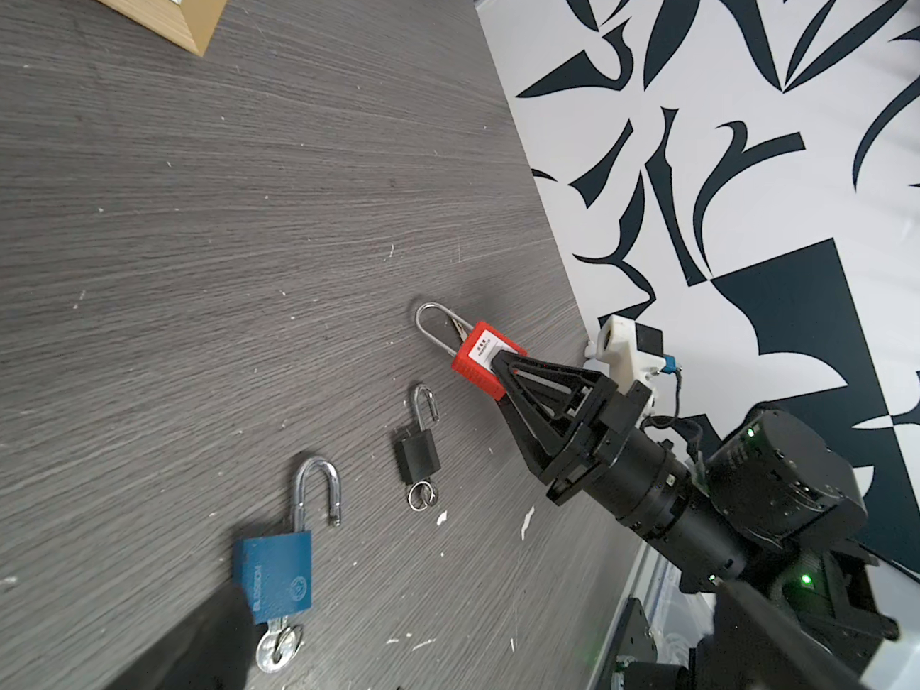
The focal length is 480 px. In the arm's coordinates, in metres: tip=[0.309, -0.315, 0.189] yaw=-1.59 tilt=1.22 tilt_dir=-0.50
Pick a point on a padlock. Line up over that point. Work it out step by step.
Padlock: pixel (481, 338)
Where the gripper would land: (130, 630)
Error right in the picture ≈ 0.163 m
Error up in the picture ≈ 0.179 m
Picture right, in the arm's axes = (cos(yaw), sin(yaw)) = (cos(-1.59), sin(-1.59)) = (-0.019, -1.000)
Picture up, in the arm's axes = (-sin(yaw), cos(yaw)) = (1.000, -0.019)
Move = error right · picture right + error up · picture up = 0.163 · (-0.019, -1.000) + 0.179 · (1.000, -0.019) = (0.176, -0.166) m
New position = tip + move = (0.309, -0.315) + (0.176, -0.166) = (0.485, -0.481) m
Length of the move = √(0.176² + (-0.166)²) = 0.242 m
Lined up already (within 0.02 m)? 0.242 ≥ 0.02, so no
